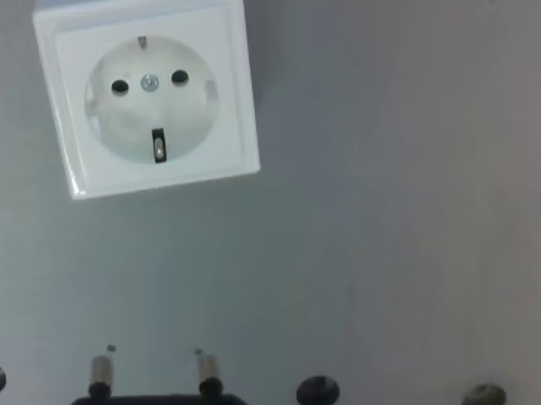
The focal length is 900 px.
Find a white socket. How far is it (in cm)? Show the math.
Position in the image: (142, 37)
Opposite edges: (48, 88), (246, 57)
Size in the image = sqrt((246 - 48)^2 + (88 - 57)^2) = 200 px
Real size ≈ 6.0 cm
Distance = focal length * real size / size in the image = 900 * 6.0 / 200 = 27.0 cm
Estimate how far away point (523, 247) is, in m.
0.353
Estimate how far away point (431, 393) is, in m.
0.386
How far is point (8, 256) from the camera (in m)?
0.351
